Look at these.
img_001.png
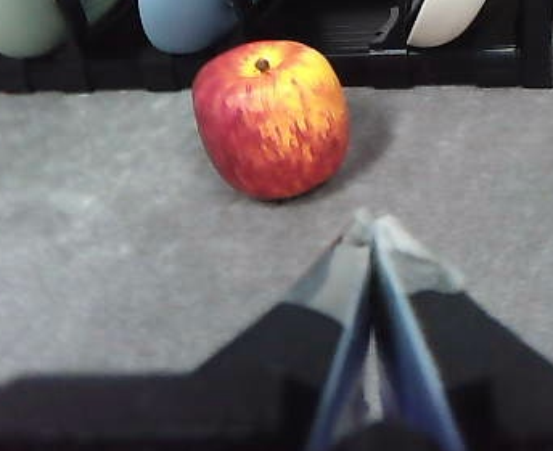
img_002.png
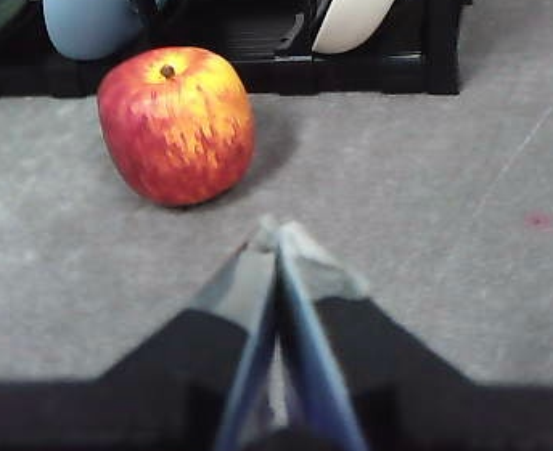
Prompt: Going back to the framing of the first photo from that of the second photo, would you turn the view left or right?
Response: left

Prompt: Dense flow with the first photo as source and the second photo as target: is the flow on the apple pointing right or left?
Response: left

